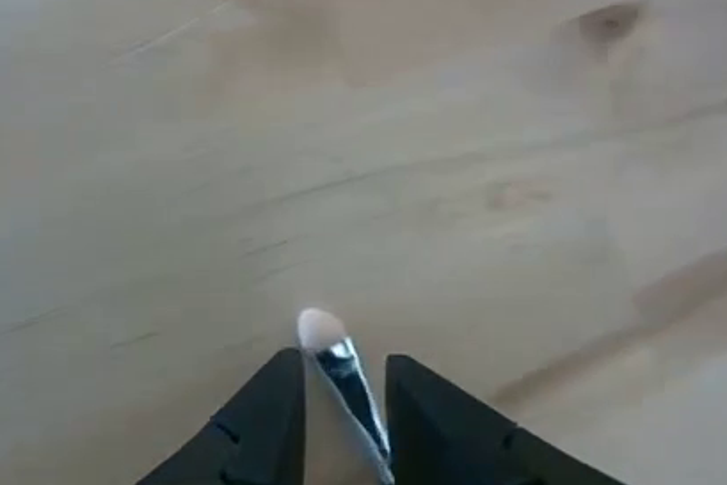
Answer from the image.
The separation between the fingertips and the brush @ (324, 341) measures 1.3 cm.
